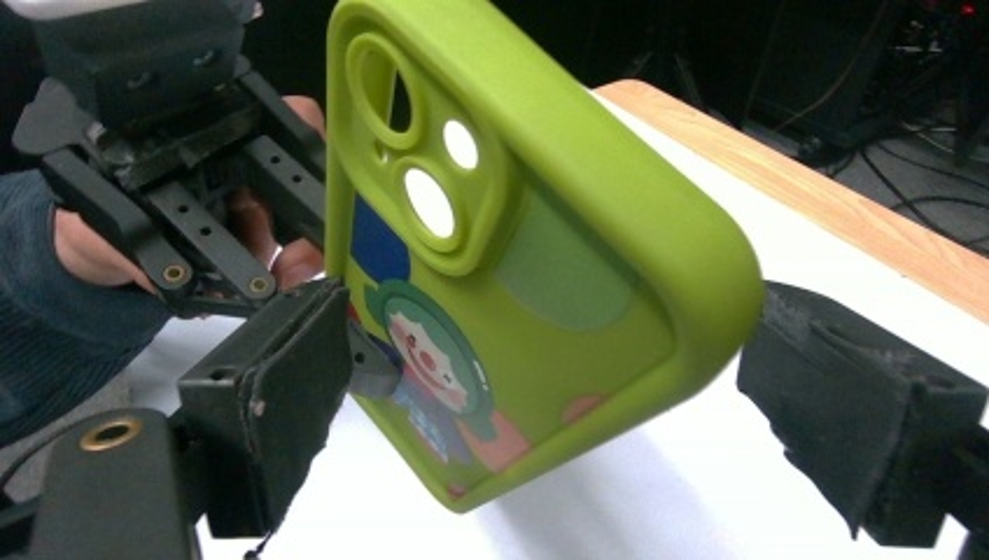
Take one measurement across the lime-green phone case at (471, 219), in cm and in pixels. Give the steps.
Actual size ≈ 6.4 cm
Endpoints: (329, 41), (635, 423)
Apparent size = sqrt((635 - 329)^2 + (423 - 41)^2) = 489 px
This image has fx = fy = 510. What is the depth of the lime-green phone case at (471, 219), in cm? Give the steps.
Depth = focal length * actual size / apparent size = 510 * 6.4 / 489 = 6.7 cm
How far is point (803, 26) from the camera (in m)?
1.338
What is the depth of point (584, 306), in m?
0.062
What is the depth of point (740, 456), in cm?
27.5
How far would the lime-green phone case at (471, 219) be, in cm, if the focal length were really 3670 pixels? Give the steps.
Depth = focal length * actual size / apparent size = 3670 * 6.4 / 489 = 48.0 cm
